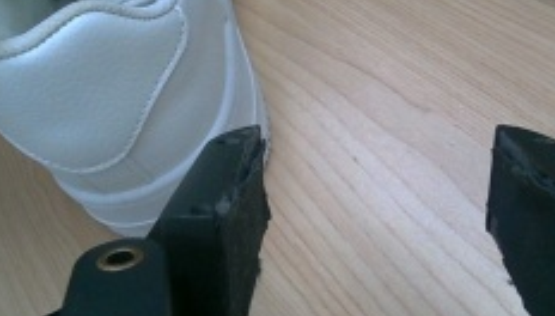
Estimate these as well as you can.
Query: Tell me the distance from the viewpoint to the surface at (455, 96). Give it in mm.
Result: Roughly 197 mm from the viewpoint.
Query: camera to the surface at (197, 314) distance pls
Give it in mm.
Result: Approximately 76 mm.
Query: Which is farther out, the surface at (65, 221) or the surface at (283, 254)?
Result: The surface at (65, 221) lies farther out.
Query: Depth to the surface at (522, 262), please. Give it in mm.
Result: Roughly 87 mm.
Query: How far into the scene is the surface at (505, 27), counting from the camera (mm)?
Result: Close to 204 mm.
